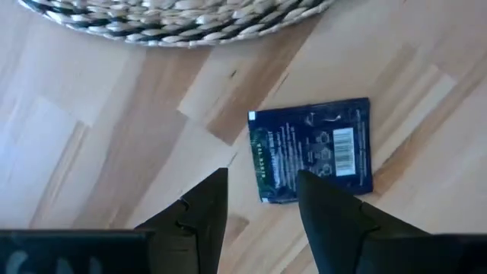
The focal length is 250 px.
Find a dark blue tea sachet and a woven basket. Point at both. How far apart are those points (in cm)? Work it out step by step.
Dark blue tea sachet: at (313, 151), depth ≈ 16.1 cm
Woven basket: at (174, 19), depth ≈ 14.6 cm
Difference across the image ≈ 11.7 cm
Depth difference = 16.1 - 14.6 = 1.5 cm
Total distance = sqrt(difference across the image^2 + depth difference^2) = sqrt(11.7^2 + 1.5^2) = 11.8 cm
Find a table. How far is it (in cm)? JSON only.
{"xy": [91, 167], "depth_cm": 18.1}
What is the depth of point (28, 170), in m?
0.19
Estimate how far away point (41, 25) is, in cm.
15.8
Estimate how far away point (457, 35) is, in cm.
14.1
